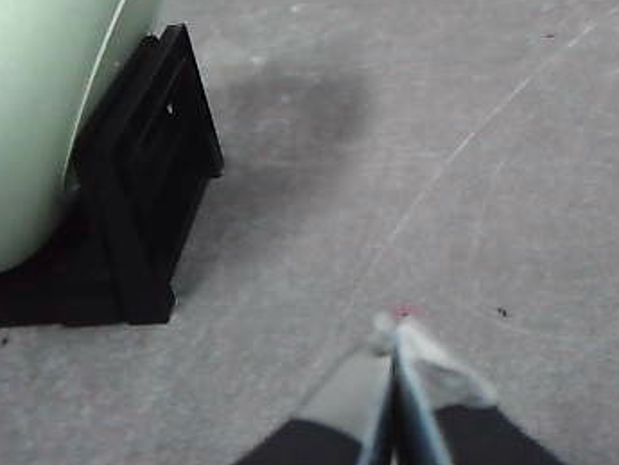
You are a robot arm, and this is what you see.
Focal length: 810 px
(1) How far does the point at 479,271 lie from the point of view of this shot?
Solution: around 31.9 cm
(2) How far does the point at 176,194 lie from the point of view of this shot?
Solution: around 36.5 cm
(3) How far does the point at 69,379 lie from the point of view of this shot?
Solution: around 31.4 cm
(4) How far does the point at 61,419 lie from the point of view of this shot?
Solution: around 29.8 cm
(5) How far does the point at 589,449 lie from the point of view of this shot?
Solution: around 24.6 cm
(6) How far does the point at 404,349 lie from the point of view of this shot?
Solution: around 11.8 cm
